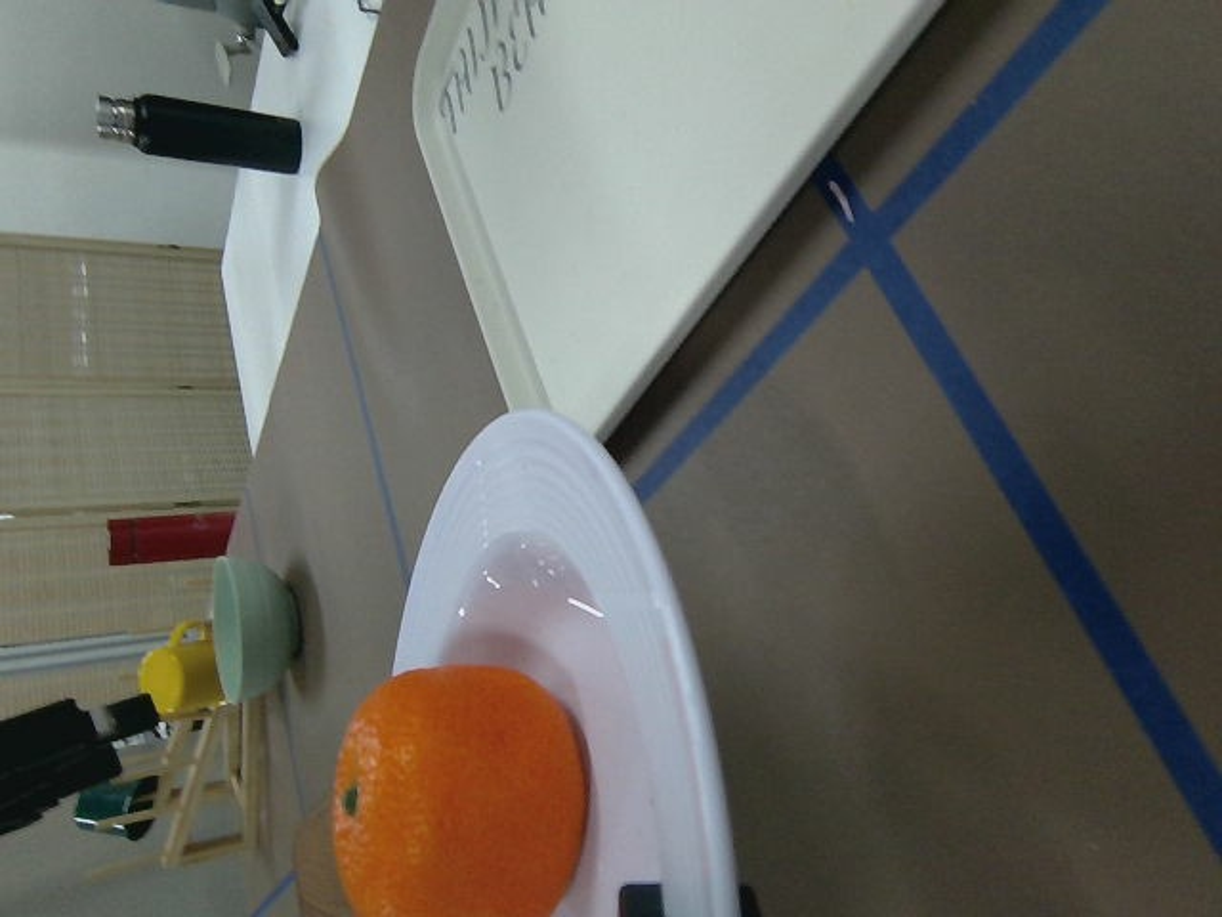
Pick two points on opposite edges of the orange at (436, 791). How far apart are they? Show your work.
Actual size: about 6.0 cm
Opposite edges: (335, 791), (587, 791)
Size in the image = 587 - 335 = 252 px
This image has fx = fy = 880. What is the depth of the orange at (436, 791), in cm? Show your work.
Distance = focal length * actual size / size in the image = 880 * 6.0 / 252 = 21.0 cm
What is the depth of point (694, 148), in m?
0.309
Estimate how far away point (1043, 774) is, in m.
0.211
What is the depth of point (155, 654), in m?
0.876
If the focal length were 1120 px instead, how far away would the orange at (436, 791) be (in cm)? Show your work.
Distance = focal length * actual size / size in the image = 1120 * 6.0 / 252 = 26.7 cm
